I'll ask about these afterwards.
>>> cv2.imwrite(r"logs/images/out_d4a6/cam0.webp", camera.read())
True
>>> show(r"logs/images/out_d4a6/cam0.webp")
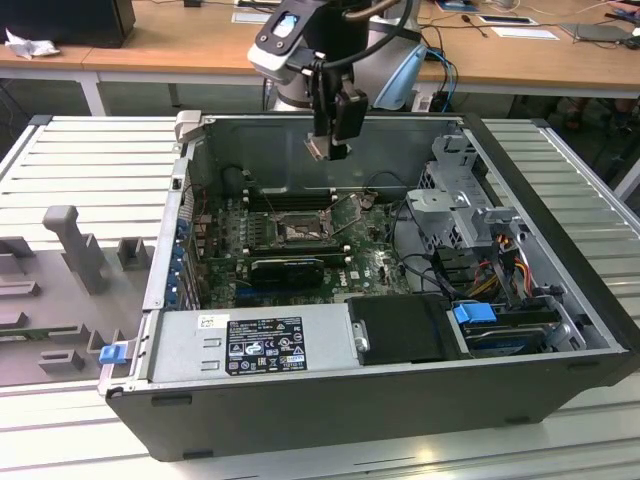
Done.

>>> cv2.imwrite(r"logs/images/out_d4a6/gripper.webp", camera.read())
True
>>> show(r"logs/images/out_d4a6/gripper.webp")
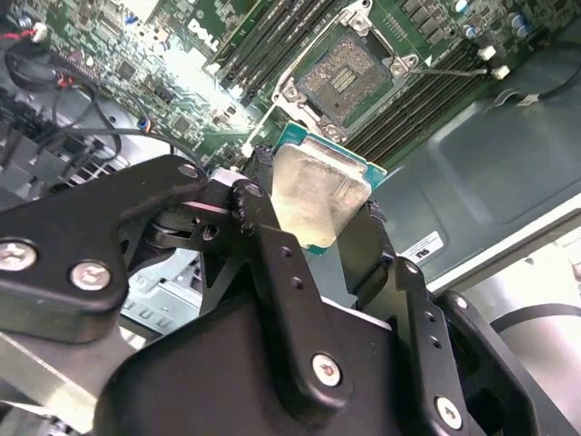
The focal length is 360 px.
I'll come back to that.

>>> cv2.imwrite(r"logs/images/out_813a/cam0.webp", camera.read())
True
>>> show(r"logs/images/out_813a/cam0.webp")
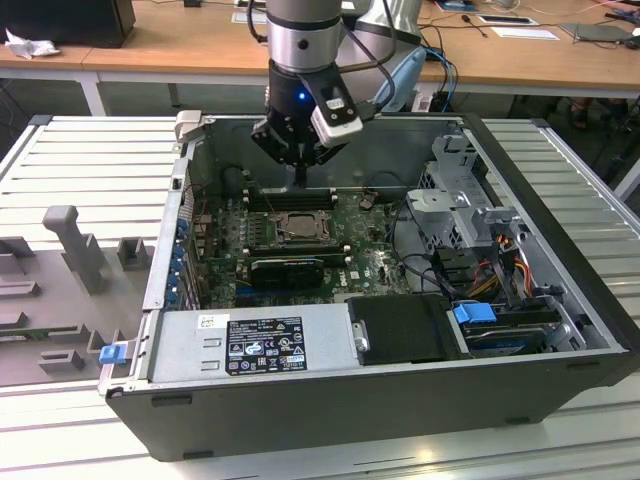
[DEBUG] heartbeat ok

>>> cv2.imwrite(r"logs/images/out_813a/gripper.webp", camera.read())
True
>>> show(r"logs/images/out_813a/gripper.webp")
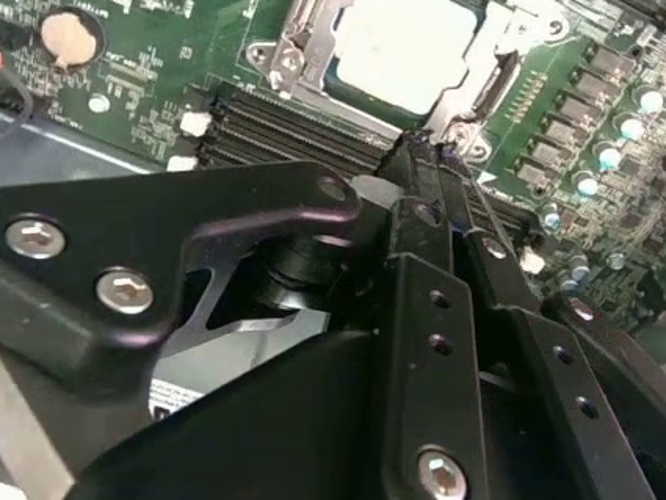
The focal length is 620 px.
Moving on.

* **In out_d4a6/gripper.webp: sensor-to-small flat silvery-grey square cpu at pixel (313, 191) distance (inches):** 5.7
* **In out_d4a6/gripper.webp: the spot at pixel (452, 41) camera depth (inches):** 10.6
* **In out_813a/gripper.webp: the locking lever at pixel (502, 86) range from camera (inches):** 8.7
